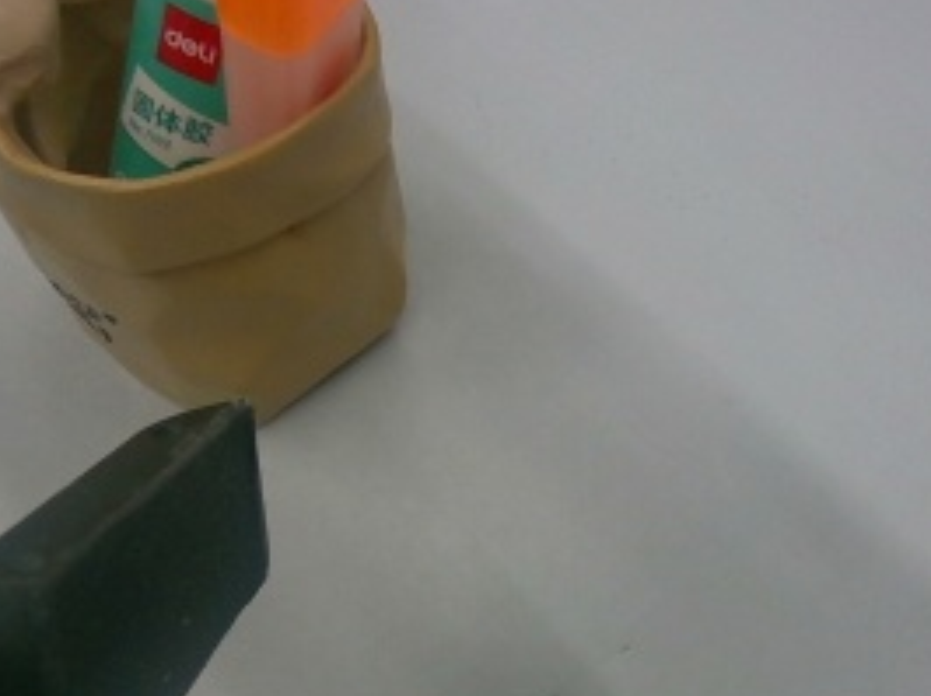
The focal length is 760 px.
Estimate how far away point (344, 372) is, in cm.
18.1
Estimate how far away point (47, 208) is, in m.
0.111
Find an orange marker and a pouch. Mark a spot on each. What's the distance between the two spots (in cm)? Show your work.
Orange marker: at (292, 12), depth ≈ 11.0 cm
Pouch: at (222, 267), depth ≈ 12.5 cm
Difference in the image plane ≈ 3.9 cm
Depth difference = 12.5 − 11.0 = 1.5 cm
Distance = √(difference in the image plane² + depth difference²) = √(3.9² + 1.5²) = 4.2 cm
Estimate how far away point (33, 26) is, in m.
0.123
